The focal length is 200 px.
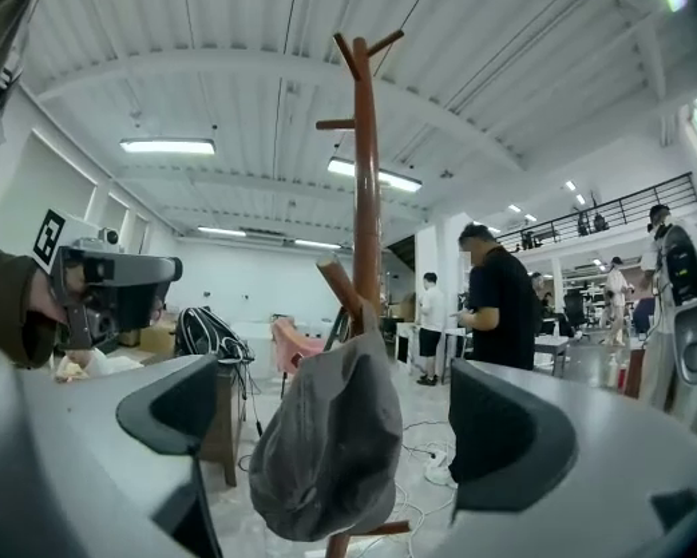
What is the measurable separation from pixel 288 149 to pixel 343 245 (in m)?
2.999

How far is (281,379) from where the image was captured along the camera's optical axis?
257.6 centimetres

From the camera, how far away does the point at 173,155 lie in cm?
187.2

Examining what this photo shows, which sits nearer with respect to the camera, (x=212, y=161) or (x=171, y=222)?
(x=212, y=161)

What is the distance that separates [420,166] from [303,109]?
164.5 cm

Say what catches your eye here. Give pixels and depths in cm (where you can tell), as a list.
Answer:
- hat [325, 442]
- coat stand [363, 190]: 23.2 cm

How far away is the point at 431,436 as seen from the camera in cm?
155.3

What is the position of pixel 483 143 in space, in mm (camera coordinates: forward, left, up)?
(1686, -1467, 1376)

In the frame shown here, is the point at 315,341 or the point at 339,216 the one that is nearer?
the point at 315,341

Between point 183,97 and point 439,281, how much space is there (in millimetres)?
4144

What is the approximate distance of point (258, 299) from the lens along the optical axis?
5.010 meters

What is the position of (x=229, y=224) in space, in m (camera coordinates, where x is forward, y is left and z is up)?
(4.301, 2.895, 1.320)

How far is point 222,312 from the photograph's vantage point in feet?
15.265

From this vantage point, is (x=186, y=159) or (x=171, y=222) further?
(x=171, y=222)

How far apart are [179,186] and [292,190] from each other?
2.129 metres

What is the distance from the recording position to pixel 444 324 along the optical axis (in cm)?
293.3

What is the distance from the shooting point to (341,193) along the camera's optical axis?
10.201 ft

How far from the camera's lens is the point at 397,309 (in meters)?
4.313
